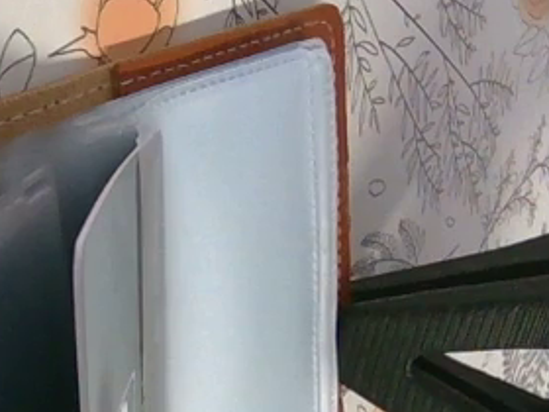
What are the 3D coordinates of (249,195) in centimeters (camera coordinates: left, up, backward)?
(0.5, 0.2, -14.0)

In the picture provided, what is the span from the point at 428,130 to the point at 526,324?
0.209 ft

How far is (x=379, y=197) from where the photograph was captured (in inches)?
7.80

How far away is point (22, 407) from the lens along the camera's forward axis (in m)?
0.100

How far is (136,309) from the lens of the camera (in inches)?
4.61

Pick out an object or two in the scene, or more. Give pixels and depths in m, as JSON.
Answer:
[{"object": "black VIP card", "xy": [112, 397], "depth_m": 0.104}]

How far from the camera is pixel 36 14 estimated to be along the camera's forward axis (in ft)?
0.345

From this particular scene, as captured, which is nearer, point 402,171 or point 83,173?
point 83,173

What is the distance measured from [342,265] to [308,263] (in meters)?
0.021

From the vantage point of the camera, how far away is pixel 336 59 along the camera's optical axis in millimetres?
168

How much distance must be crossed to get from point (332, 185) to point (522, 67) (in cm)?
12.1

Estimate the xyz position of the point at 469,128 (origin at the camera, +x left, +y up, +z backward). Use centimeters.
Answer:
(-4.8, 1.9, -23.7)

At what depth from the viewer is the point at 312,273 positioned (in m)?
0.159

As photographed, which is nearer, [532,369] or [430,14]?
[430,14]

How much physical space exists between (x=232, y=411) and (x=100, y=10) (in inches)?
2.69

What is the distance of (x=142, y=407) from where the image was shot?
119 mm

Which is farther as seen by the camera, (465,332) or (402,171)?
(402,171)

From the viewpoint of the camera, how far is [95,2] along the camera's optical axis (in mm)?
114
